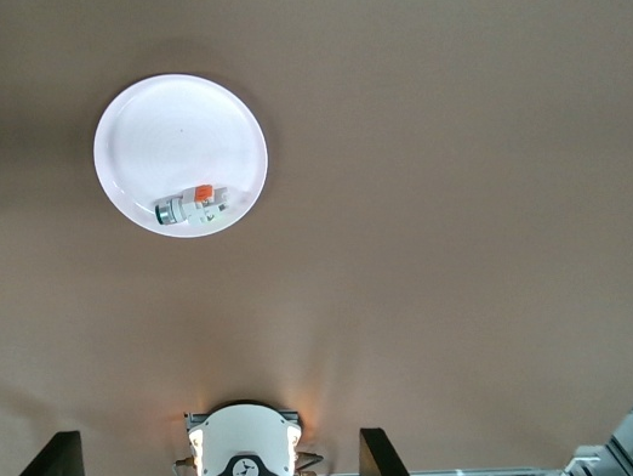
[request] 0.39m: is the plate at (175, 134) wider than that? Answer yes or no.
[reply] No.
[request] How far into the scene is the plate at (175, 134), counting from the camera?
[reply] 0.501m.
